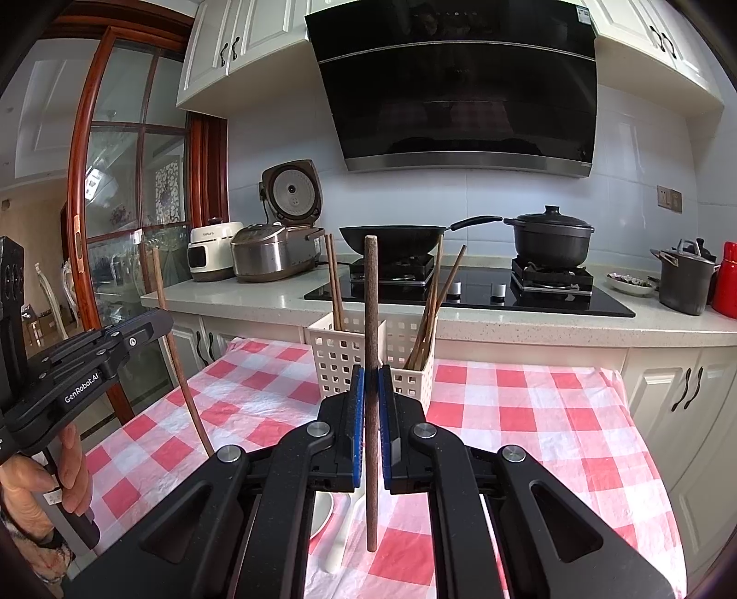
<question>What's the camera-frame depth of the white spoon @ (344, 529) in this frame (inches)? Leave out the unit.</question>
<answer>8.5</answer>
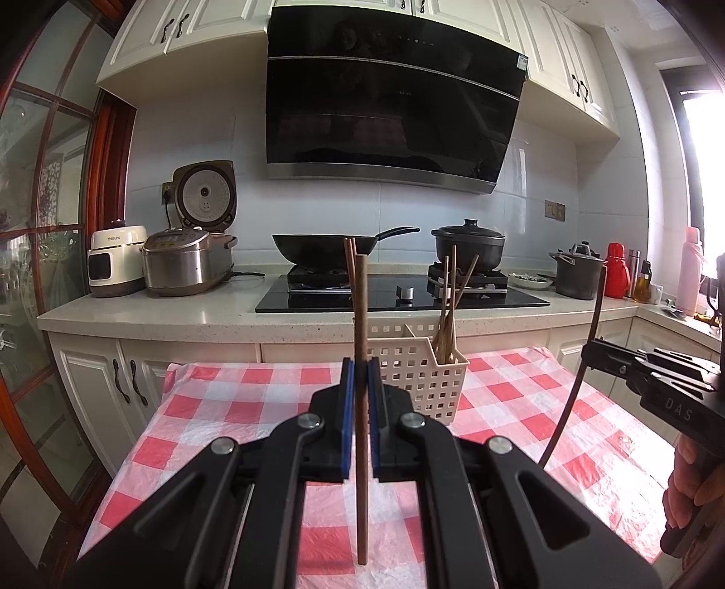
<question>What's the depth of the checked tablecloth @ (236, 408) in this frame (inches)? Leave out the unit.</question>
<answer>15.3</answer>
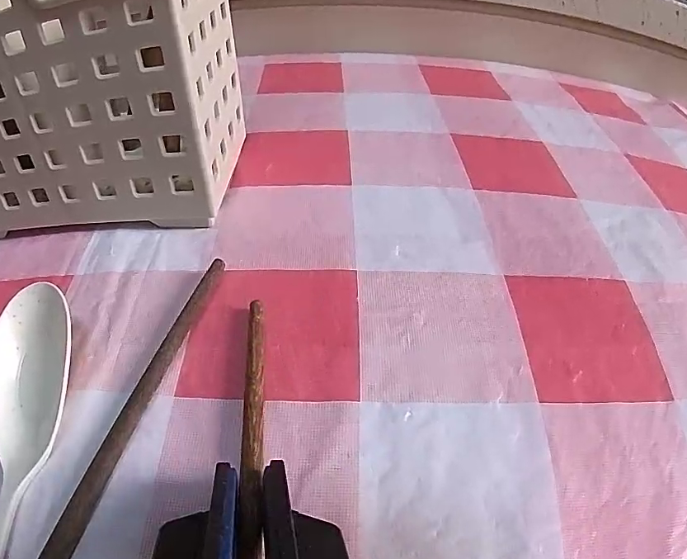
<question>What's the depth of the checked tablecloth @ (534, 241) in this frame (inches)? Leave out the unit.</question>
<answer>8.1</answer>
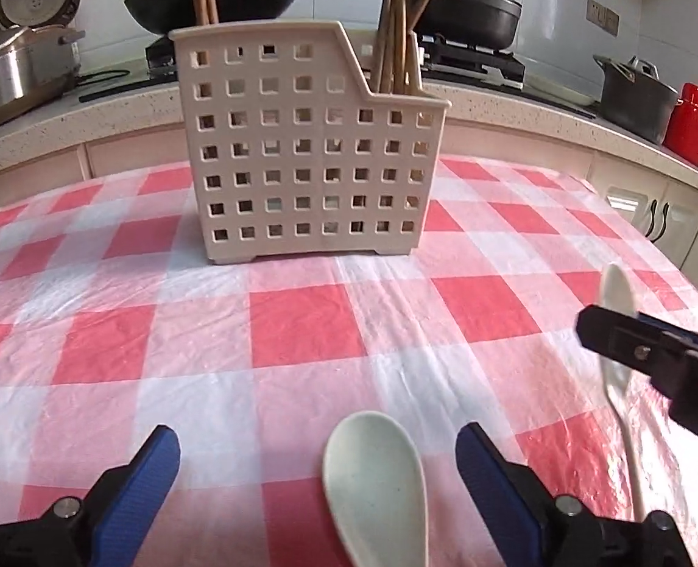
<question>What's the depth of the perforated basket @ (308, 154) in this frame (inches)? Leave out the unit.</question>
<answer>7.8</answer>
